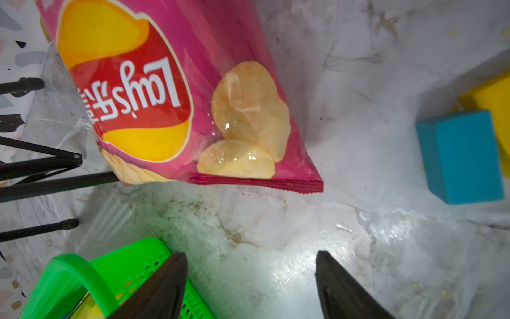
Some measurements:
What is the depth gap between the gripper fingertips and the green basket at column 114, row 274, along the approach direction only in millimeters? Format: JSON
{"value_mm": 55}
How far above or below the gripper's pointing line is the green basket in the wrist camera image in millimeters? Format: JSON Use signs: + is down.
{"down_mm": 100}
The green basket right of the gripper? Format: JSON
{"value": false}
